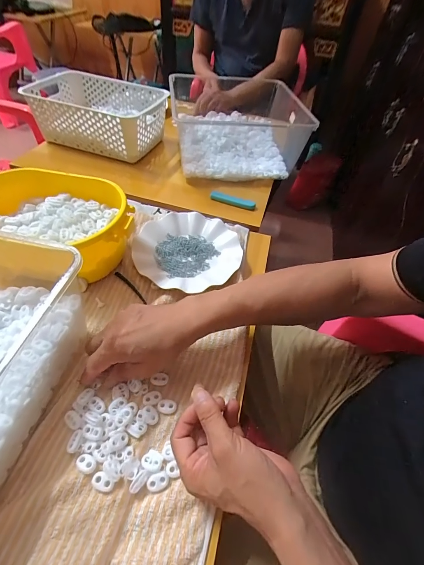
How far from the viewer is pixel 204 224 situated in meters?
0.535

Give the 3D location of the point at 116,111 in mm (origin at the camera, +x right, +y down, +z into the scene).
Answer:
(-265, -471, 766)

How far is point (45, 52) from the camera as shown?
1.944m

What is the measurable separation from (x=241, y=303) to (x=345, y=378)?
22.5cm

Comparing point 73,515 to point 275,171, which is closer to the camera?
point 73,515

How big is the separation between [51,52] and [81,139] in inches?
79.07

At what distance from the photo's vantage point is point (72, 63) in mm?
2015

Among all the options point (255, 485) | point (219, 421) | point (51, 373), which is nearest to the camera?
point (255, 485)

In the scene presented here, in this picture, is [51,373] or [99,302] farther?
[99,302]

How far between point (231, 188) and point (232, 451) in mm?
556

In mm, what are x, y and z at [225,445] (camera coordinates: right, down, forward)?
(12, 140, 243)

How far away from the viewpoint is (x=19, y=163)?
0.683 m

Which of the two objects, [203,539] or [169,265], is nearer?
[203,539]

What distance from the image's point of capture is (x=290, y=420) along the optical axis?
1.385 ft

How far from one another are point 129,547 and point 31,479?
115mm

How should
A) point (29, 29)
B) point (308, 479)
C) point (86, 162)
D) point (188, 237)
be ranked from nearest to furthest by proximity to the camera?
point (308, 479)
point (188, 237)
point (86, 162)
point (29, 29)

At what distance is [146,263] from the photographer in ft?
1.487

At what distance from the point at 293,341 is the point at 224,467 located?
0.849 ft

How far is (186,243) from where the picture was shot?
1.652ft

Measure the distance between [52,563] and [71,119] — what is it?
756 millimetres

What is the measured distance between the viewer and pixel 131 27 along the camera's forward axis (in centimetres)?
154.8

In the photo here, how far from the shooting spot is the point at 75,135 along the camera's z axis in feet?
2.171

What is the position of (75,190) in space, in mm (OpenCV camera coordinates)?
(-227, -154, 462)
